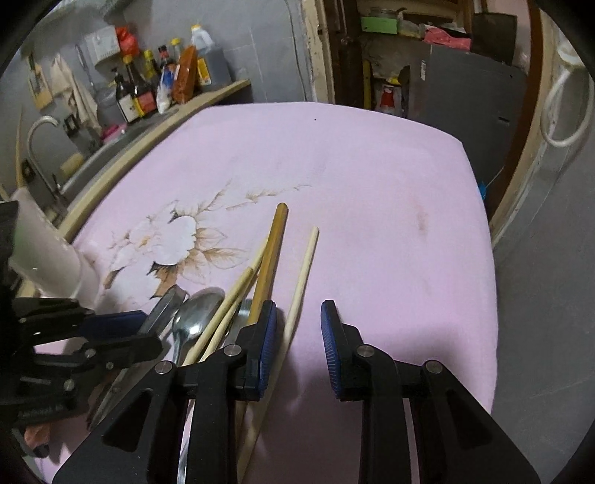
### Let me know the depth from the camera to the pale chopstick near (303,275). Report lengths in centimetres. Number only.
13.9

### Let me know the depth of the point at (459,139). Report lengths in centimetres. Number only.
75.5

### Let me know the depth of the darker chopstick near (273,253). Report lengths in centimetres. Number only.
14.7

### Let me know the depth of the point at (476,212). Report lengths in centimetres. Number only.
15.0

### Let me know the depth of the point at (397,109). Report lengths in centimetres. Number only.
123.4

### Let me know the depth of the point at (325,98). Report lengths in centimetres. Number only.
58.3

